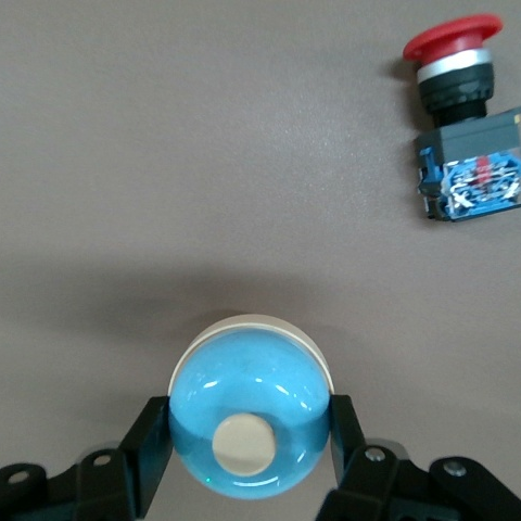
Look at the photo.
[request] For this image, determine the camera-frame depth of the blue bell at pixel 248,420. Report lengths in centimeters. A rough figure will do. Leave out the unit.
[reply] 13
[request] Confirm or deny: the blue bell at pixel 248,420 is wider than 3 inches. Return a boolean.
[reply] false
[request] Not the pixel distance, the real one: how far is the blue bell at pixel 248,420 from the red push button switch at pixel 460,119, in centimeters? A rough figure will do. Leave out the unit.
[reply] 14
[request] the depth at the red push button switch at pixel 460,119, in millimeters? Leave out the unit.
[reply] 172
